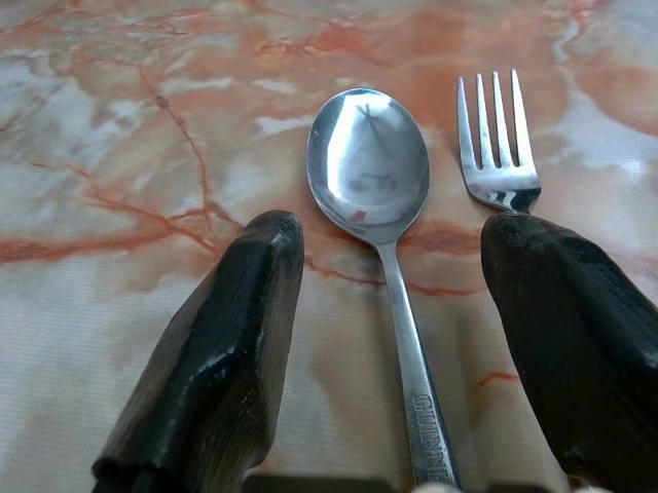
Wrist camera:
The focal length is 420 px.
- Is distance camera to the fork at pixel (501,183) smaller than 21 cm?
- yes
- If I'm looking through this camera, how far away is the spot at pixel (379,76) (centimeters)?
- 18.6 cm
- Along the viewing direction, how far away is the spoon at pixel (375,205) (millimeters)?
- 129 mm
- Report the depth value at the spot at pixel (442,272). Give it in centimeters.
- 11.8 cm
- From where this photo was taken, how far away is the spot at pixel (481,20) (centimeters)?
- 20.8 cm
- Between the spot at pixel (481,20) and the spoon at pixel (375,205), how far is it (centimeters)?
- 14.4 cm
